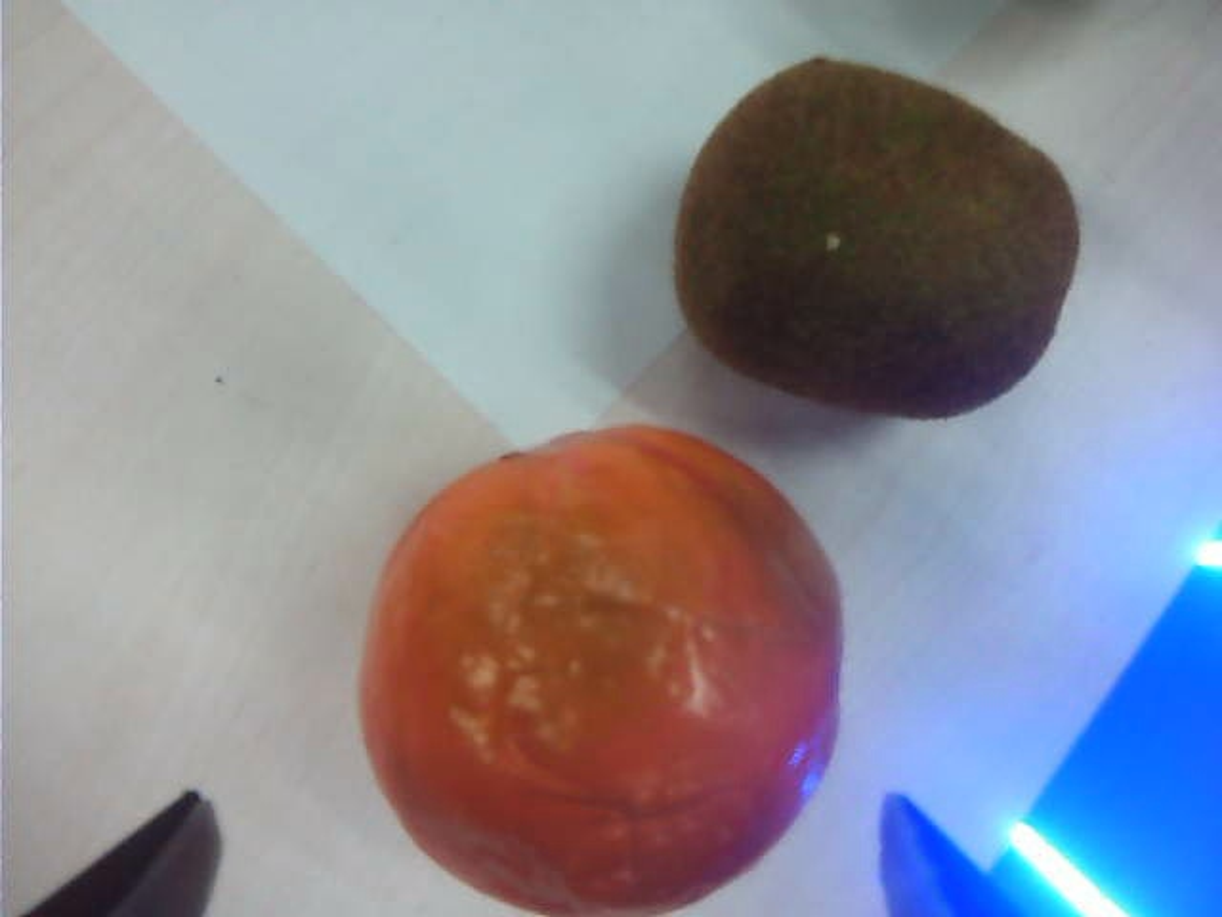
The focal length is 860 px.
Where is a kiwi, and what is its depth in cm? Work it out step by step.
Pixel: (875, 243)
Opposite edges: (689, 183), (1060, 302)
Apparent span = sqrt((1060 - 689)^2 + (302 - 183)^2) = 390 px
Physical span: about 6.7 cm
Depth = focal length * physical span / apparent span = 860 * 6.7 / 390 = 14.8 cm
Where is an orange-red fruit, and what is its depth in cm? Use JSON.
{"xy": [604, 648], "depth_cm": 11.5}
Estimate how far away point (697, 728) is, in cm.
11.6
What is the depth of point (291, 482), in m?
0.179
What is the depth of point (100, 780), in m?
0.176
